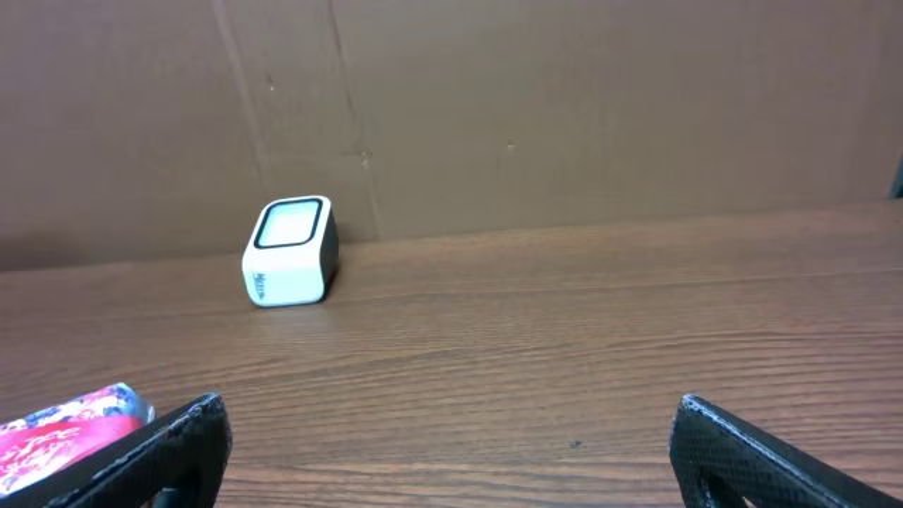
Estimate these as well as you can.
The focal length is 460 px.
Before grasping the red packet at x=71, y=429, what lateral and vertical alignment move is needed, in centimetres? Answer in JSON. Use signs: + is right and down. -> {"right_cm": -24.1, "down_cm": 15.2}
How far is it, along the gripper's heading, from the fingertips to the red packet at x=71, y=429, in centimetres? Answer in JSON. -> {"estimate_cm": 14.3}
